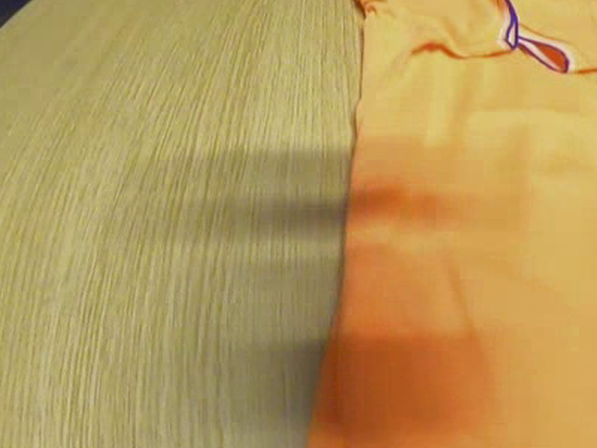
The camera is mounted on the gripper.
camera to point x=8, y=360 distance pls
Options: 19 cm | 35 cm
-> 19 cm
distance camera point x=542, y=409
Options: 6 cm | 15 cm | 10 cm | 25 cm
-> 15 cm
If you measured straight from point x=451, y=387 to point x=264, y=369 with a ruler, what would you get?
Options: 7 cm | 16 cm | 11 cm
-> 7 cm
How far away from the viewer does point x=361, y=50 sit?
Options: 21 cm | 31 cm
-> 31 cm
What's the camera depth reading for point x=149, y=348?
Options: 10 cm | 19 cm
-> 19 cm
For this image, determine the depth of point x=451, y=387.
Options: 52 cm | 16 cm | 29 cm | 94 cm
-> 16 cm
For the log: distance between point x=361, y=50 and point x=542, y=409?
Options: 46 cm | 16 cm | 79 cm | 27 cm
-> 27 cm
